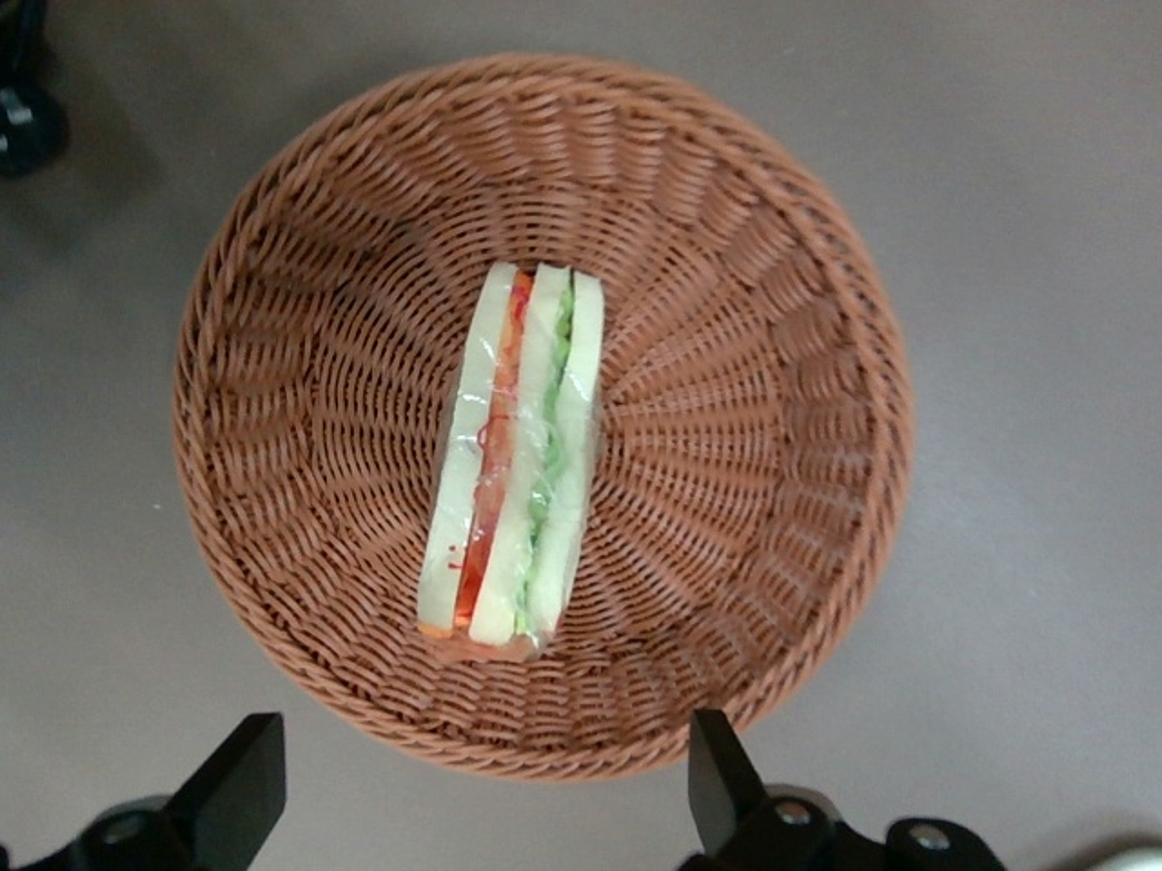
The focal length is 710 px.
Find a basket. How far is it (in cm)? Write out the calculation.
Pixel: (765, 365)
Edge pixels: (210, 569), (869, 263)
Apparent size = √((869 - 210)² + (569 - 263)²) = 727 px
Real size ≈ 29.5 cm
Depth = focal length · real size / apparent size = 710 · 29.5 / 727 = 28.8 cm
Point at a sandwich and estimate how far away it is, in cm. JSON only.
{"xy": [516, 456], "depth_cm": 24.7}
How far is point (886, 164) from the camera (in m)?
0.301
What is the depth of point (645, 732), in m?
0.312
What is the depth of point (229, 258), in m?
0.268
